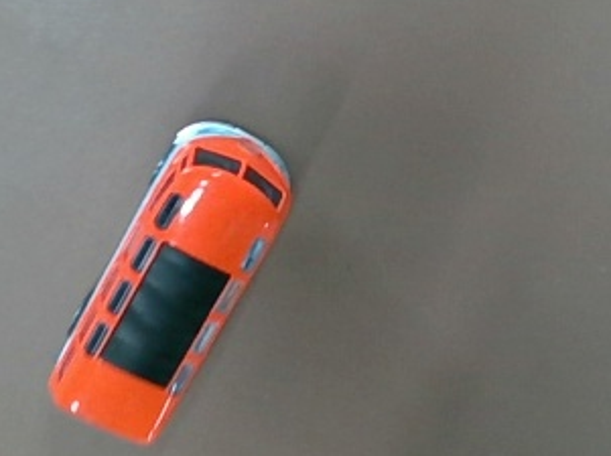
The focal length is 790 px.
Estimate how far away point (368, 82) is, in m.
0.33
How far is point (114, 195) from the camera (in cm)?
32.5
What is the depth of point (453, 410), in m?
0.36
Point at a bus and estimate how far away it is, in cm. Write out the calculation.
Pixel: (175, 311)
Endpoints: (93, 424), (254, 136)
Size in the image = sqrt((254 - 93)**2 + (424 - 136)**2) = 330 px
True size ~ 12.7 cm
Distance = focal length * true size / size in the image = 790 * 12.7 / 330 = 30.4 cm
